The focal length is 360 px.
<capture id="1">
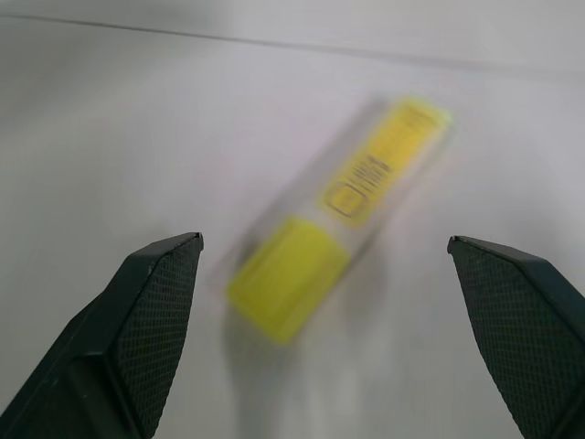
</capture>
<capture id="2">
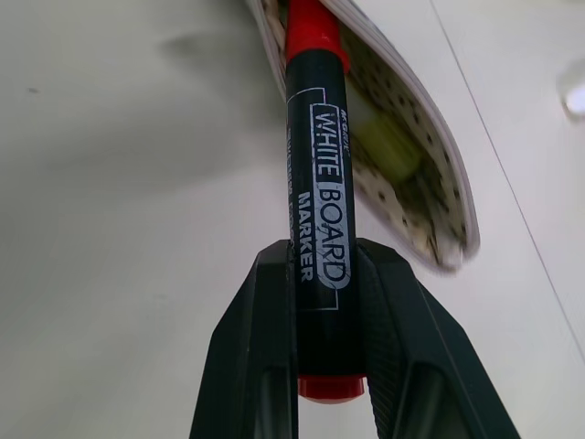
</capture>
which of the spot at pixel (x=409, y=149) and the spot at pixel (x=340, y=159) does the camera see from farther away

spot at pixel (x=409, y=149)

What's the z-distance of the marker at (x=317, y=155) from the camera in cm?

9.5

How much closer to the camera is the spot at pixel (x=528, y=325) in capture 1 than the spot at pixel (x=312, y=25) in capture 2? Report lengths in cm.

4.0

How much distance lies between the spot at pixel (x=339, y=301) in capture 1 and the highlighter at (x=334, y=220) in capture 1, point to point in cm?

3.0

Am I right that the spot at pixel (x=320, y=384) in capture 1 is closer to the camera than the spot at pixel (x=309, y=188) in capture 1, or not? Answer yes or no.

yes

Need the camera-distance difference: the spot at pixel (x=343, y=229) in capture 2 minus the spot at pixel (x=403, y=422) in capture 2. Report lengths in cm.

2.5

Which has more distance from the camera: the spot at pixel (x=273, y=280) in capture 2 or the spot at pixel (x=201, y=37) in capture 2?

spot at pixel (x=201, y=37) in capture 2

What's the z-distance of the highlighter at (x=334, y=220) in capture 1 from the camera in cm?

13.7

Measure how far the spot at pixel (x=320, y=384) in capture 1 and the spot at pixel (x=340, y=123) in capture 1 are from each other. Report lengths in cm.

11.1

